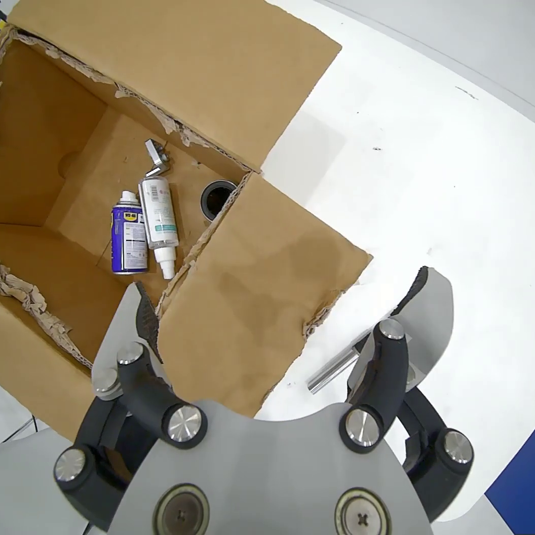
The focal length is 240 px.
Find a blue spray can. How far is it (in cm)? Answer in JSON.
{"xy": [128, 240], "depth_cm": 32.0}
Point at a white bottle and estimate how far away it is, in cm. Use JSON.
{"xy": [153, 190], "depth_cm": 31.6}
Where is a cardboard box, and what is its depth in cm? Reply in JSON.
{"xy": [72, 89], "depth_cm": 28.6}
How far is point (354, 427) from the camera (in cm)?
5.7
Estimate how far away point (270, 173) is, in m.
0.343
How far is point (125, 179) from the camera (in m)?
0.349
